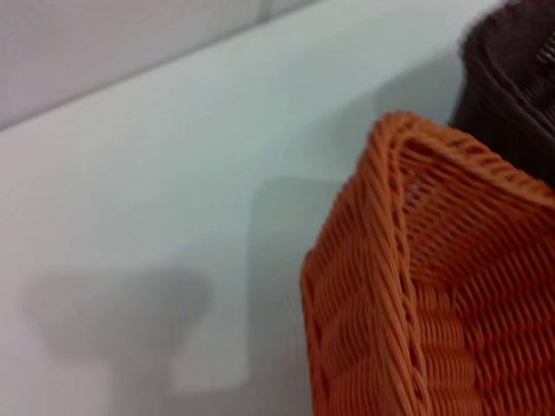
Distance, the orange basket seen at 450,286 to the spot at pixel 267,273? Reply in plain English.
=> The distance is about 5.5 in.
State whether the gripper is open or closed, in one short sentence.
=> The gripper's fingers are not visible in the photo, so it can't be told whether it is open or closed.
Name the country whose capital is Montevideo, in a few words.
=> Uruguay
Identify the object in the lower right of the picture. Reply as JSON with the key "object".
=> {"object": "orange woven basket"}
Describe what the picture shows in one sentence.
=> An orange woven basket sits on a white surface beside a dark woven container, with soft shadows falling across the surface.
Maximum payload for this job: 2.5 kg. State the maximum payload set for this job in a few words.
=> 2.5 kg
